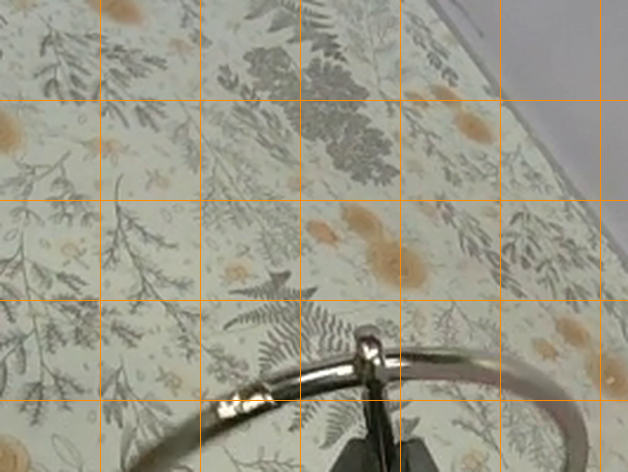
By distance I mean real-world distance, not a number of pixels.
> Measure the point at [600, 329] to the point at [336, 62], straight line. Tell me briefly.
Just about 30.1 cm.
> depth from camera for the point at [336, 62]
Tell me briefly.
About 77.0 cm from the camera.
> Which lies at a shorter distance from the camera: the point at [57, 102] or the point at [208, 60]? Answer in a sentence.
The point at [57, 102] is closer to the camera.
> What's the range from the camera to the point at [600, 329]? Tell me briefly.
Approximately 66.7 cm.
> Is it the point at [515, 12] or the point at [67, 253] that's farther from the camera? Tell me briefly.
The point at [515, 12].
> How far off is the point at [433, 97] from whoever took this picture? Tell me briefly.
80.0 cm from the camera.
